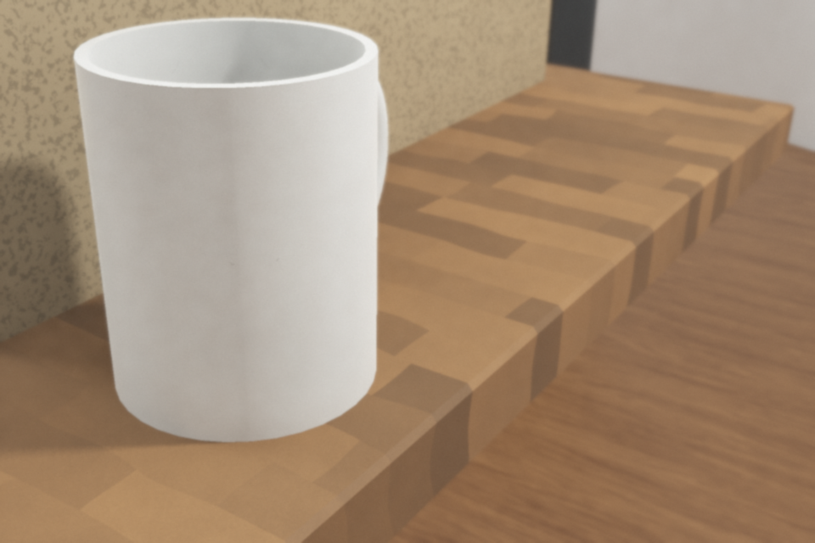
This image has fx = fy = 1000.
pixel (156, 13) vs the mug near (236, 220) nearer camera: mug near (236, 220)
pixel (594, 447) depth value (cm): 178.6
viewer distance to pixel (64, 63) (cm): 30.6
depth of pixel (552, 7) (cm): 198.1
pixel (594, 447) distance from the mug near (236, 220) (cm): 162.5
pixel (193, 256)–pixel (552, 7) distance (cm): 184.6
